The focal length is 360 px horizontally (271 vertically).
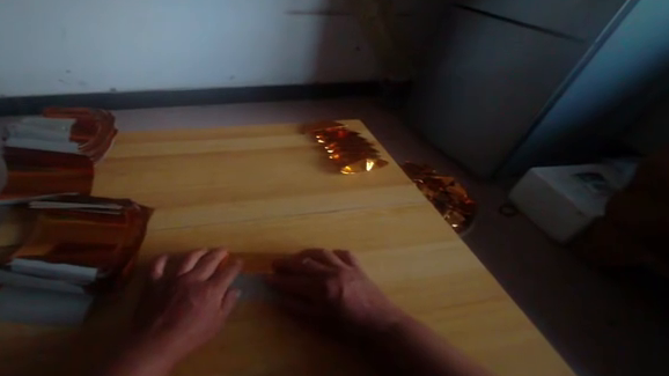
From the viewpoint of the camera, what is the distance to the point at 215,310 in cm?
38.8

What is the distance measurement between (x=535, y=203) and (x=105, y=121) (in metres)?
1.291

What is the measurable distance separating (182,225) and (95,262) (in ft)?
0.368

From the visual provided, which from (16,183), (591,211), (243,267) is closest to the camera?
(243,267)

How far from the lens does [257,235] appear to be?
512 millimetres

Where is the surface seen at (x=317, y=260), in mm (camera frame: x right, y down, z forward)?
(-21, 106, 449)

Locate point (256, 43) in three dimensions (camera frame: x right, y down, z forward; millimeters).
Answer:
(-344, -849, 1472)

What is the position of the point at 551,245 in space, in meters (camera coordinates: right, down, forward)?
(0.642, 0.214, 1.252)

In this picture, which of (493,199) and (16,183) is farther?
(493,199)

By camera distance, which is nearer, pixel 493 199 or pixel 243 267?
pixel 243 267

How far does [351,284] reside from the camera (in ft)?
1.391

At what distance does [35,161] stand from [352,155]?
50.7 centimetres

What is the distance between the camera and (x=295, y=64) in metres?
1.654

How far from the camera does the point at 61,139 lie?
1.577ft

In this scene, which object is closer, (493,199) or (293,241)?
(293,241)

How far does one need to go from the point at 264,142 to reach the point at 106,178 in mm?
275

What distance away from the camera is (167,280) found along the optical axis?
0.393m

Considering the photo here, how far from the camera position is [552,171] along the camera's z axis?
1352 millimetres

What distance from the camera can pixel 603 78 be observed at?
3.616 feet

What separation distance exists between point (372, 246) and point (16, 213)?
1.586ft

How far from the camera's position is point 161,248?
0.471 meters

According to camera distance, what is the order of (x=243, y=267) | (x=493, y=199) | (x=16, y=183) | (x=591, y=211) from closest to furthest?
(x=243, y=267) → (x=16, y=183) → (x=591, y=211) → (x=493, y=199)

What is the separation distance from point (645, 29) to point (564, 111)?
34.0 centimetres
